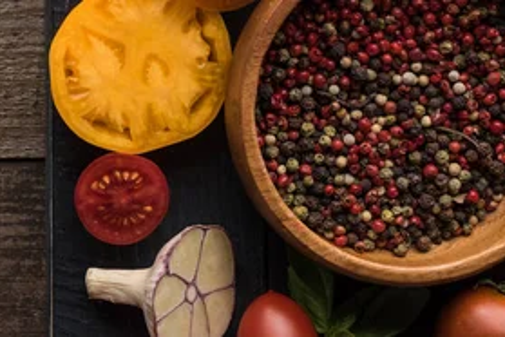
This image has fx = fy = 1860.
### How far away from the viewer does the sliced red tomato seen at (x=122, y=198) sit?
29.2 inches

### How much jaw opening does the sliced red tomato seen at (x=122, y=198) require?
1.5 inches

